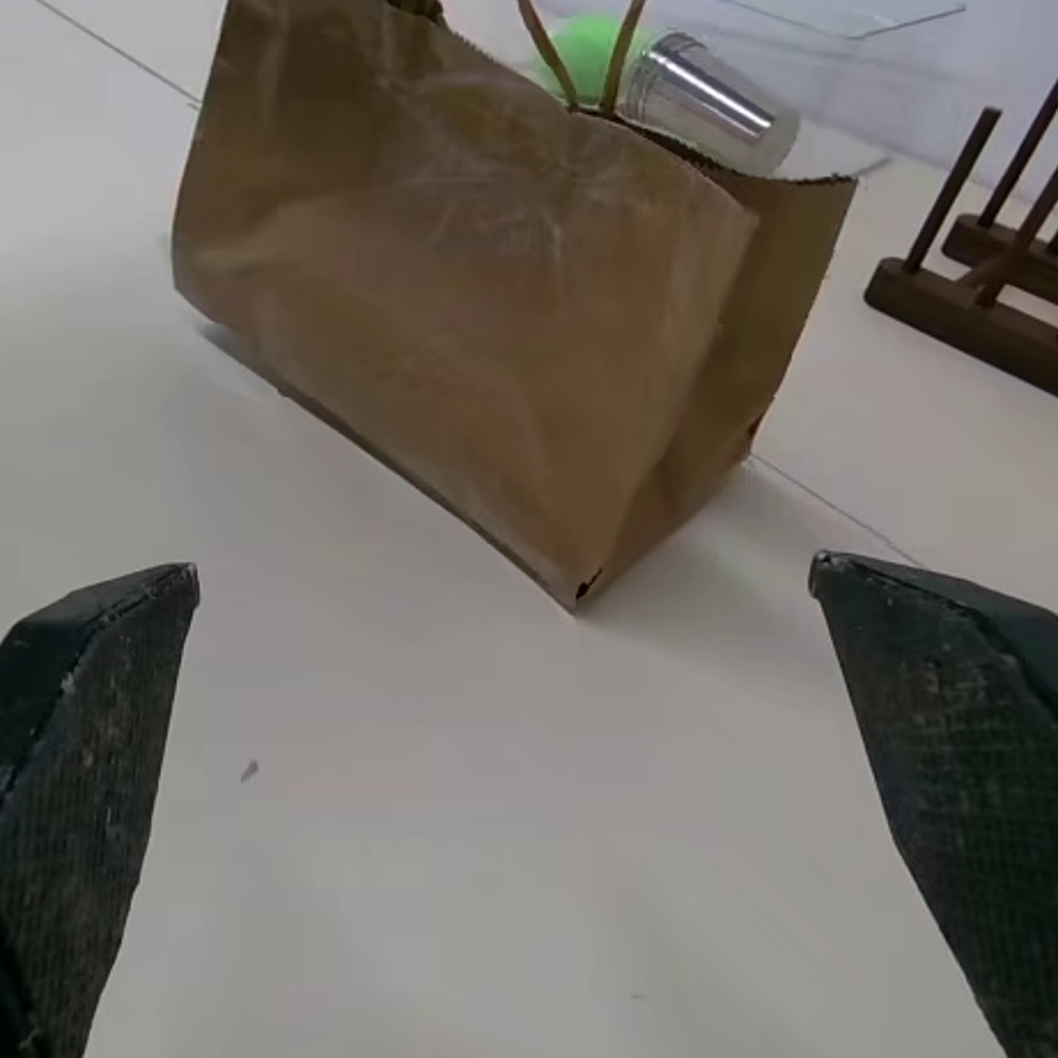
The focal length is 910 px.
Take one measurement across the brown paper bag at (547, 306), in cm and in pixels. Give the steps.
Real size ~ 19.9 cm
Endpoints: (200, 120), (758, 420)
Size in pixels = sqrt((758 - 200)**2 + (420 - 120)**2) = 634 px
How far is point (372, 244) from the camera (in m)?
0.268
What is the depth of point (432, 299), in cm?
26.3
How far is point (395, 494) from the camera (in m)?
0.296
